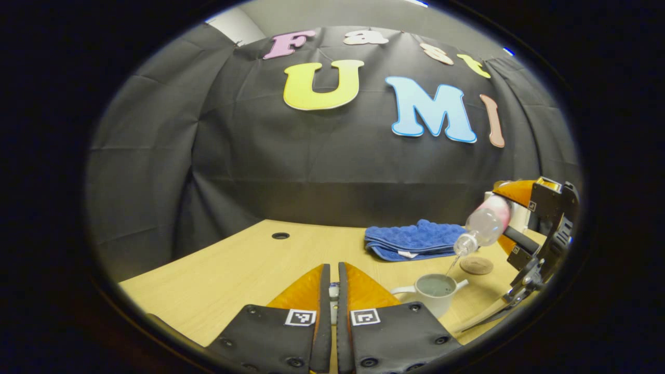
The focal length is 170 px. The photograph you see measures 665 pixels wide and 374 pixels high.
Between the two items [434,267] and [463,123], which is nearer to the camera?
[434,267]

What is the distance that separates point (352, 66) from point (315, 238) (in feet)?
2.607

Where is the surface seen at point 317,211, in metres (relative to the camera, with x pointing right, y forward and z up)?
(-0.057, 0.603, -0.088)

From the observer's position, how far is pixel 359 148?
55.5 cm

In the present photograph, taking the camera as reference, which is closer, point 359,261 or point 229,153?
point 359,261

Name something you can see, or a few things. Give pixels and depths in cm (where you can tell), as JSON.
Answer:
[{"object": "open teapot", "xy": [435, 294]}, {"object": "pale wooden table", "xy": [223, 269], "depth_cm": 24.7}]

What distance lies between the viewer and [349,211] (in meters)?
0.591

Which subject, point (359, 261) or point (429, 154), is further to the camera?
point (429, 154)

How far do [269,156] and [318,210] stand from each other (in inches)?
11.39

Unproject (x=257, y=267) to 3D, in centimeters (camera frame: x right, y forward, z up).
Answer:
(-15.5, 28.6, -18.2)

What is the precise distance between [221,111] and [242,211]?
1.708ft

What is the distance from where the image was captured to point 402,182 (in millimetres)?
556

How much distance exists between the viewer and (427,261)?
32.4cm

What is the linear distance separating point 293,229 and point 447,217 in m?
0.603

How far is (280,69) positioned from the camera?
0.544m

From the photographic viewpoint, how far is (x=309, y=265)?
1.067 ft

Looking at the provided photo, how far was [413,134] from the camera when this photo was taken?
1.748 feet

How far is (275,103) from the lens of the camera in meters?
0.549
